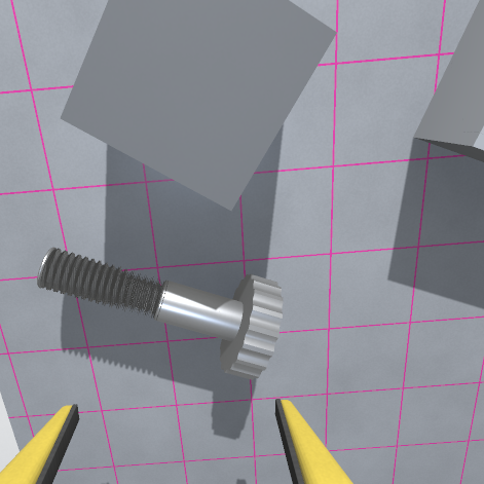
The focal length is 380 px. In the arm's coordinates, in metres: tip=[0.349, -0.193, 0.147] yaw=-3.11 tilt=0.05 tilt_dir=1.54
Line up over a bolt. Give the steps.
Bolt: at (180, 306)
Going straight down, the gripper lands at: (184, 321)
Offset right in the picture ≈ 0.000 m
Offset up in the picture ≈ 0.022 m
Picture right, in the arm's axes = (cos(yaw), sin(yaw)) = (cos(-3.11), sin(-3.11)) = (-1.000, -0.032)
Picture up, in the arm's axes = (-sin(yaw), cos(yaw)) = (0.032, -1.000)
Move = offset right · picture right + offset up · picture up = 0.000 · (-1.000, -0.032) + 0.022 · (0.032, -1.000) = (0.001, -0.022) m
New position = tip + move = (0.349, -0.193) + (0.001, -0.022) = (0.350, -0.215) m
Distance to move = √(0.001² + (-0.022)²) = 0.022 m
Already lined up (within 0.02 m)? 0.022 ≥ 0.02, so no
